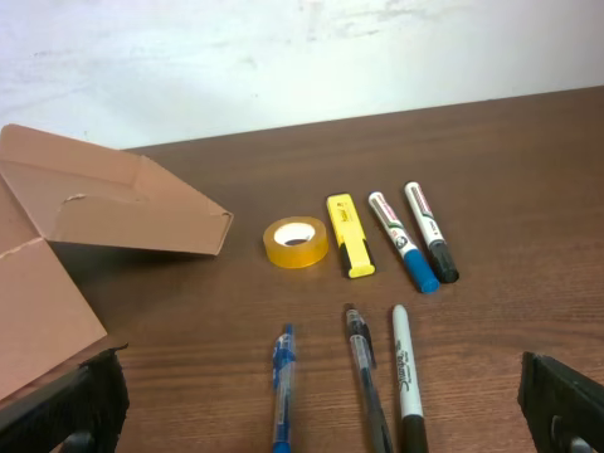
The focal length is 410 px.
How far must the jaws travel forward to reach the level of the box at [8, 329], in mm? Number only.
138
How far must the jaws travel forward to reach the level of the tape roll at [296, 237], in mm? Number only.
266
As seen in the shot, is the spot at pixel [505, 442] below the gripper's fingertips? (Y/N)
Y
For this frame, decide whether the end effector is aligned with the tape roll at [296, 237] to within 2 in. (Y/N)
N
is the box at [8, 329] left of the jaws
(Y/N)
Y
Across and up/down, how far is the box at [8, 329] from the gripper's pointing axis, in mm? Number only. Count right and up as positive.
[-209, -100]
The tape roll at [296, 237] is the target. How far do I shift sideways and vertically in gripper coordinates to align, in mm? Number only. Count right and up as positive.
[-30, -95]
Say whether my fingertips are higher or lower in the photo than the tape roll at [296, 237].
lower
